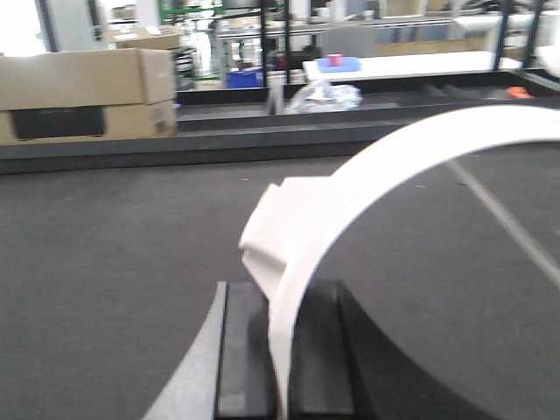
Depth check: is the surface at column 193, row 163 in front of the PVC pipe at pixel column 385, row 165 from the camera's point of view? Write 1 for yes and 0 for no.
0

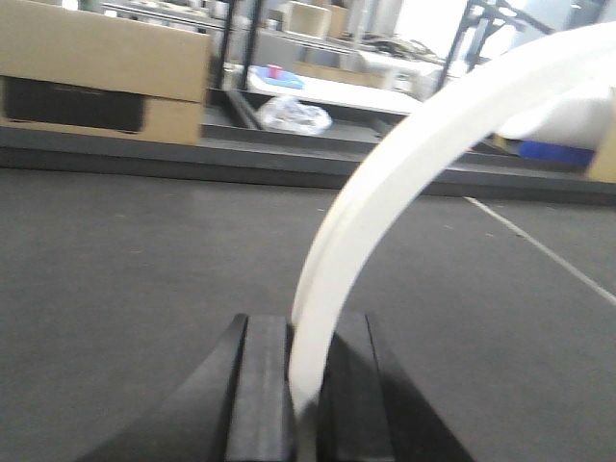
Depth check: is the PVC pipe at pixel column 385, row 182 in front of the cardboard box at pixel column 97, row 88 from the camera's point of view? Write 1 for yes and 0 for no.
1

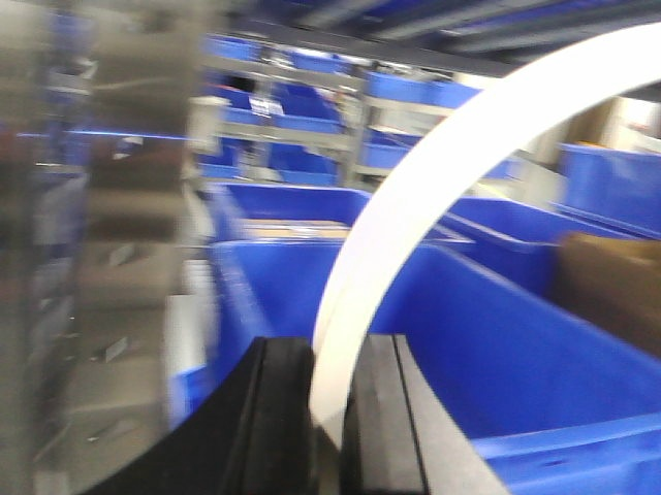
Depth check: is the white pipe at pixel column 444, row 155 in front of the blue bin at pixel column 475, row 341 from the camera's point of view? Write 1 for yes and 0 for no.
1

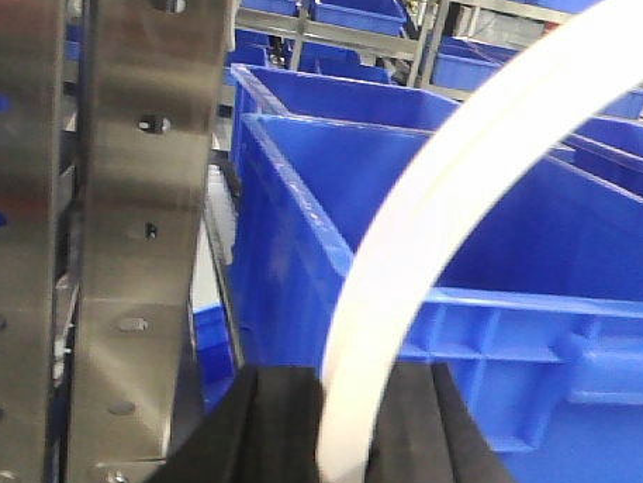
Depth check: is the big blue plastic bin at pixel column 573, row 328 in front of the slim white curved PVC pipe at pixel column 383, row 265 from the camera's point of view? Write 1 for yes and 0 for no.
0

